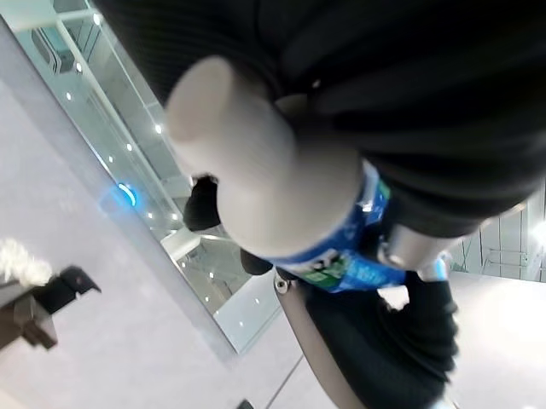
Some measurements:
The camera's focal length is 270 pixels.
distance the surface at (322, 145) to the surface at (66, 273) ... 17.7 inches
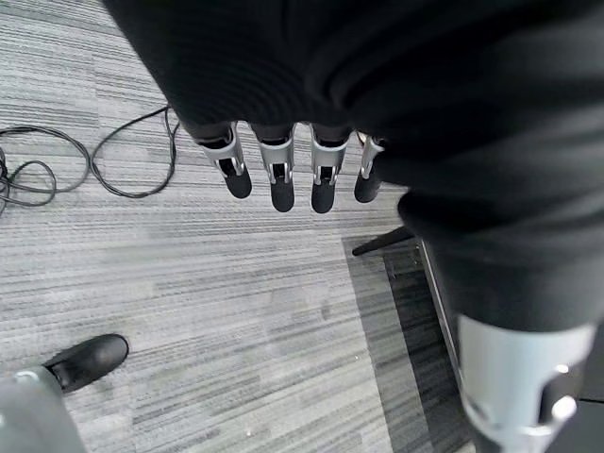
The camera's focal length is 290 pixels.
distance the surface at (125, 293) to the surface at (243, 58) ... 23.8 inches
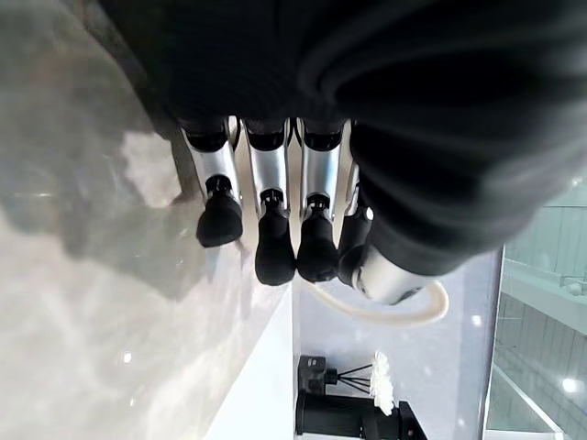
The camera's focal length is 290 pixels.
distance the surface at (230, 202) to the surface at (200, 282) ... 1.6 inches
